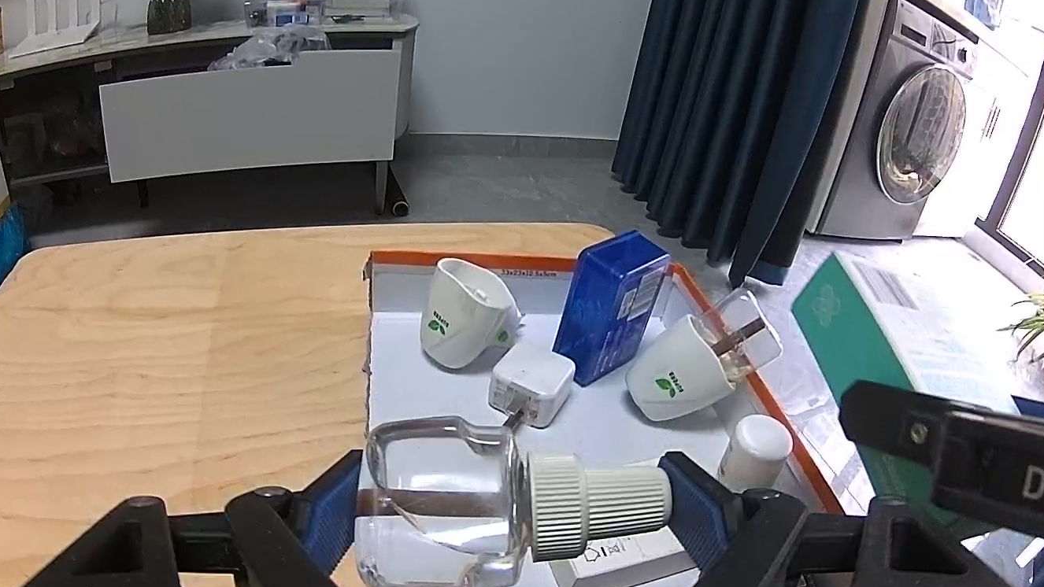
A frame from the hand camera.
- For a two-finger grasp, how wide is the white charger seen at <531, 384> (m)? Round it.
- 0.05 m
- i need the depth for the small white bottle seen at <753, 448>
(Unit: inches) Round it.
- 11 in
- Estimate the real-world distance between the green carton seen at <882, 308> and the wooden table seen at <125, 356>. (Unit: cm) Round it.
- 42 cm
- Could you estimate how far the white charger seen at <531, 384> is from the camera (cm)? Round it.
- 33 cm
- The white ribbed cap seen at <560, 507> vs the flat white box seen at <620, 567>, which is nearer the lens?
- the white ribbed cap
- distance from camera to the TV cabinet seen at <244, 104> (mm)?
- 978 mm
